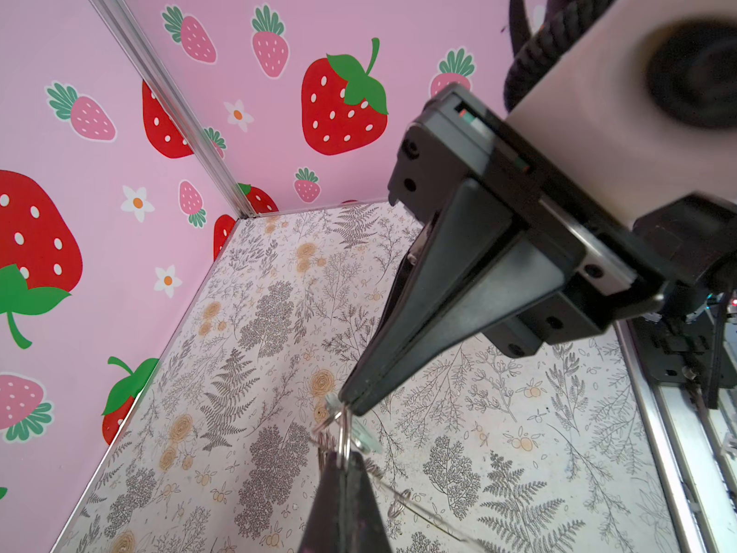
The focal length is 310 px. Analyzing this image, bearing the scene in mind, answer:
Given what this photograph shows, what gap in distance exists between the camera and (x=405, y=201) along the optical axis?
0.154 metres

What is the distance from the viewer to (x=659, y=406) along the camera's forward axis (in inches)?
13.47

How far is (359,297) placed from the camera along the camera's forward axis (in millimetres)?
529

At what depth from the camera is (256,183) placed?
774 mm

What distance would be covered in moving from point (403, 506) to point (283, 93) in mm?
653

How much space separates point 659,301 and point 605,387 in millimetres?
325

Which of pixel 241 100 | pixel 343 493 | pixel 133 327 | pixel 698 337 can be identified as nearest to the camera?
pixel 343 493

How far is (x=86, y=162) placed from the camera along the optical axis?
48.8 centimetres

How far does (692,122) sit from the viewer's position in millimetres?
57

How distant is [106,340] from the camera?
0.499 metres

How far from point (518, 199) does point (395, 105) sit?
1.785 feet

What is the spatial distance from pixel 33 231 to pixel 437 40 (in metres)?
0.657

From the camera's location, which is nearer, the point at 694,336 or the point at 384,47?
the point at 694,336

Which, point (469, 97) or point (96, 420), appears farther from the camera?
point (96, 420)

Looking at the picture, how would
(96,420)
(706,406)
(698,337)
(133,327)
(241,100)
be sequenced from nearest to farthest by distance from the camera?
1. (706,406)
2. (698,337)
3. (96,420)
4. (133,327)
5. (241,100)

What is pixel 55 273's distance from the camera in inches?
17.27

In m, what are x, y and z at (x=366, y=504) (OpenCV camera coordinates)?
(-0.001, 0.049, 0.069)

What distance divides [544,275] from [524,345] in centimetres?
5.5

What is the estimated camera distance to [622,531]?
11.34 inches

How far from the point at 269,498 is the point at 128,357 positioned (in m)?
0.375

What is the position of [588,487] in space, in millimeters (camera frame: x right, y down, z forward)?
(215, 194, 312)

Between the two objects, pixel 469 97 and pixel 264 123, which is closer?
pixel 469 97

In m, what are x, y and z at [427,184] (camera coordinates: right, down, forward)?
(0.023, -0.035, 0.131)
